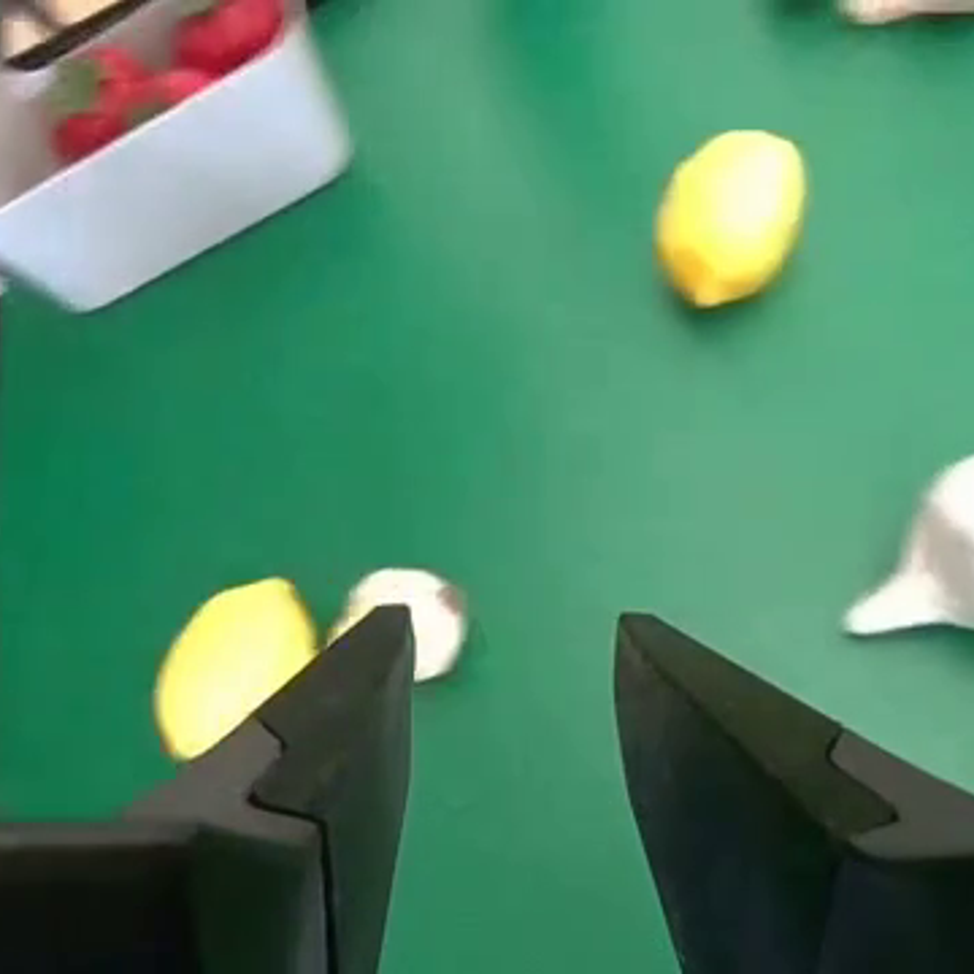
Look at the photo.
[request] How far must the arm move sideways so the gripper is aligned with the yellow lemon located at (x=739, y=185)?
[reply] 9.8cm to the right
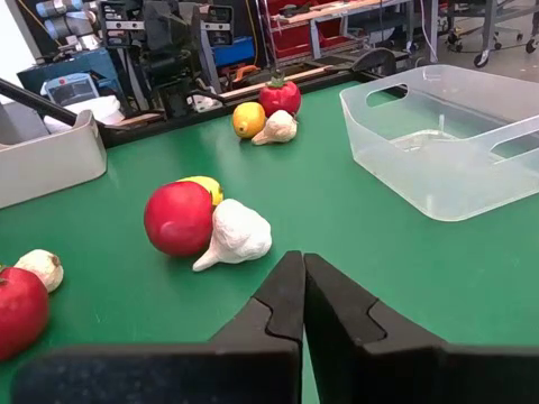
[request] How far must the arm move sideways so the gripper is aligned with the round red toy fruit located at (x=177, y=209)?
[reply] 9.1cm to the left
